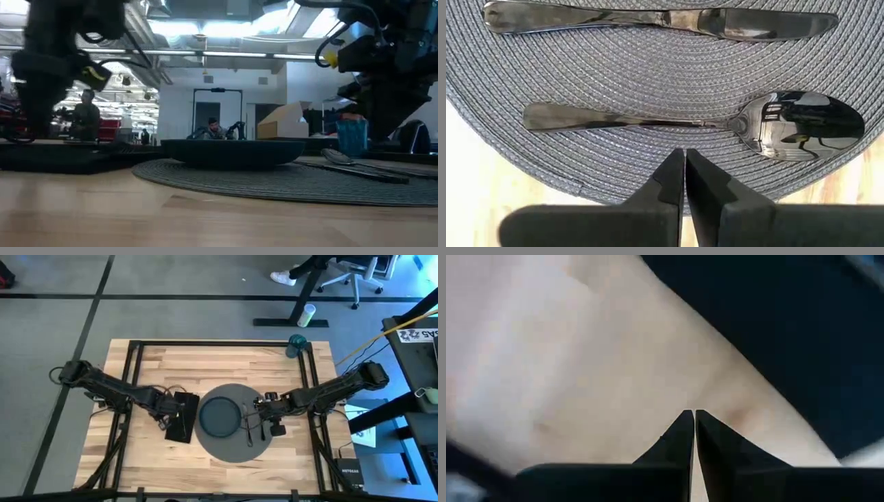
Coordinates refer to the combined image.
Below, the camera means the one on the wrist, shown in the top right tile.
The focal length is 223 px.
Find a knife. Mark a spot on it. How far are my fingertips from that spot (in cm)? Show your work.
Where the fingertips would meet: at (685, 161), depth ≈ 10.9 cm
Knife: at (659, 20), depth ≈ 13.7 cm
Ahead = object depth - fingertip depth = 13.7 - 10.9 = 2.8 cm
Right of the fingertips ≈ -1.3 cm
Down from the fingertips ≈ -8.3 cm
Distance = √(ahead² + right² + down²) = √(2.8² + (-1.3)² + (-8.3)²) = 8.9 cm
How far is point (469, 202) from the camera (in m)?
0.141
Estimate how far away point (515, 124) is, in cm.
13.9
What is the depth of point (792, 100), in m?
0.127
